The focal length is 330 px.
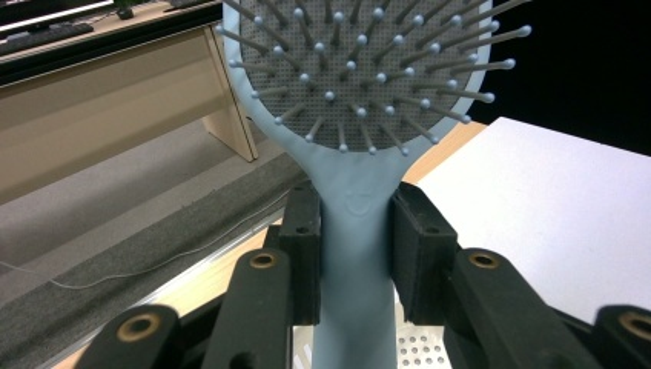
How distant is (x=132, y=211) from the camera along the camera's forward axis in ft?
5.258

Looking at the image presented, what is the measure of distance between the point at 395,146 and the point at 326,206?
0.025m

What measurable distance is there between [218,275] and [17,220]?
75.93 inches

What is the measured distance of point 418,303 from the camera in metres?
0.080

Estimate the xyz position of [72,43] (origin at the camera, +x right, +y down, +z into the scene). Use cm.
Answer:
(-56.5, -31.5, 73.9)

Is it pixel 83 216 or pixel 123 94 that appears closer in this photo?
pixel 123 94

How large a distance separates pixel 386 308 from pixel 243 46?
83mm

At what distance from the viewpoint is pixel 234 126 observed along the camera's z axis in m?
1.741

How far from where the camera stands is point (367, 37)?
3.14 inches

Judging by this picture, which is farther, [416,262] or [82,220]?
[82,220]

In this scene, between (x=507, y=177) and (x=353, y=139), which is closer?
(x=353, y=139)

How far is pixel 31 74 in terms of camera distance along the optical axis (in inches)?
28.33

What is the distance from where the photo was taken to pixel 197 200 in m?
1.604

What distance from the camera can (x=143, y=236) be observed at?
145.7 cm

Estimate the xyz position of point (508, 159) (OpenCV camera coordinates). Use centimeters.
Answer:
(23.3, -3.3, 42.3)

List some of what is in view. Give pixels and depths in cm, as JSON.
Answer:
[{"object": "brush", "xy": [361, 69], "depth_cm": 8.3}]

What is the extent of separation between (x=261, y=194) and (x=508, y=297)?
5.122 ft

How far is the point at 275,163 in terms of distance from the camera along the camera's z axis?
1.773 meters
